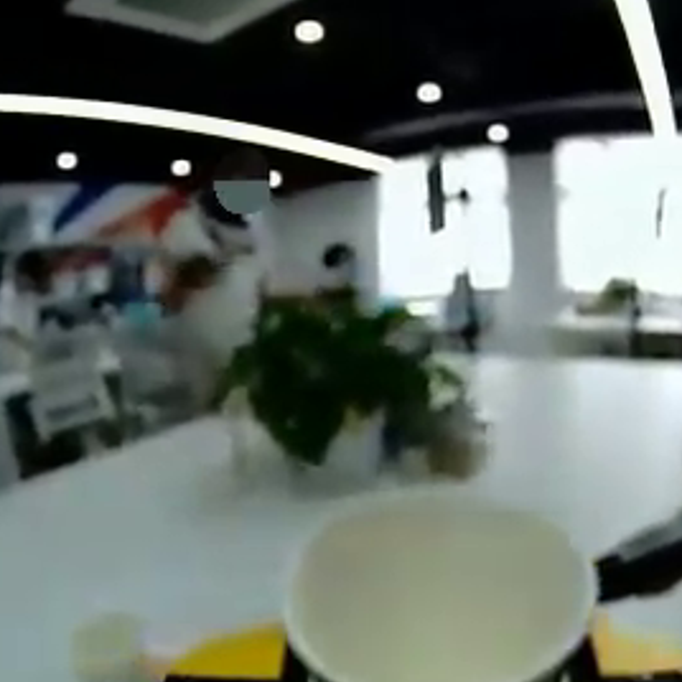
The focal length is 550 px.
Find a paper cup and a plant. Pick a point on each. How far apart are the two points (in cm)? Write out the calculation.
Paper cup: pixel (423, 568), depth ≈ 12.7 cm
Plant: pixel (327, 365), depth ≈ 81.9 cm
Gap in the image plane ≈ 16.6 cm
Depth gap = 81.9 - 12.7 = 69.2 cm
Distance = √(gap in the image plane² + depth gap²) = √(16.6² + 69.2²) = 71.2 cm
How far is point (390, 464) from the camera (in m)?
0.97
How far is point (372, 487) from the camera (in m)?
0.89
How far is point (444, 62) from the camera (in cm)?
411.6
